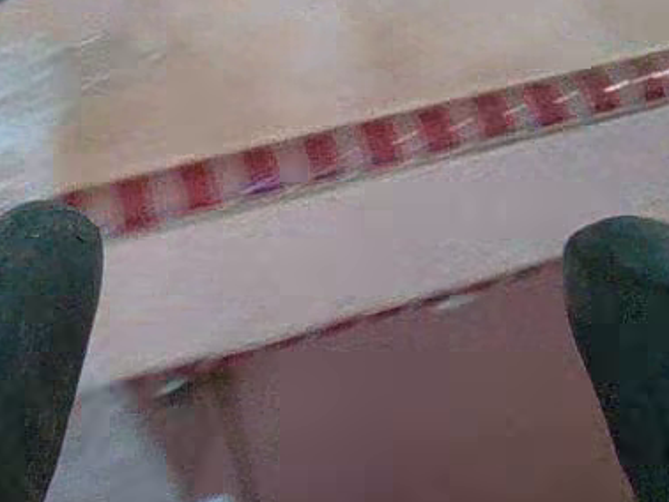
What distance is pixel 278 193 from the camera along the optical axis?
0.233m

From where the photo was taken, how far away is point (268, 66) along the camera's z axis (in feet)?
0.946

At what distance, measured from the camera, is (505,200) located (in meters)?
0.257

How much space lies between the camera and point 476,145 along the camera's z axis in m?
0.244

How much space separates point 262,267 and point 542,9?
171 millimetres

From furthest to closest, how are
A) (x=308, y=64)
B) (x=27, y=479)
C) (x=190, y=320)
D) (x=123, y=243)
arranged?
1. (x=308, y=64)
2. (x=190, y=320)
3. (x=123, y=243)
4. (x=27, y=479)

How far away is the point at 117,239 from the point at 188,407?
0.166 m

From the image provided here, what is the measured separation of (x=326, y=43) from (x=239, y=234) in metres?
0.112

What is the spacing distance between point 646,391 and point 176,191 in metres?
0.178

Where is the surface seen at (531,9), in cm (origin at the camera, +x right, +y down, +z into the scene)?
(8.5, -10.5, 30.8)

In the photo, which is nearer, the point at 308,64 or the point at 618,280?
the point at 618,280

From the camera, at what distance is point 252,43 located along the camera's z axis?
306mm

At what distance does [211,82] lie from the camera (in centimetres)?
28.3

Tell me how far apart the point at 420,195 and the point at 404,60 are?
7.0 centimetres

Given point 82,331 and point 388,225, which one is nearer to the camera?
point 82,331

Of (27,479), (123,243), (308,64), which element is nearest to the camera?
(27,479)

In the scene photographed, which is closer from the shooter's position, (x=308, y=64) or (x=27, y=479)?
(x=27, y=479)

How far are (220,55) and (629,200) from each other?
17.4 centimetres

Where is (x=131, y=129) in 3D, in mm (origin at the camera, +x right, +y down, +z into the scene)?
(-76, -45, 259)

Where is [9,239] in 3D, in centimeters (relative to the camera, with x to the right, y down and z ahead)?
(-3.9, -0.1, 8.2)

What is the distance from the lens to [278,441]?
1.408 ft

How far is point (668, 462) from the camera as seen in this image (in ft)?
0.262

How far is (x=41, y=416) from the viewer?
76mm
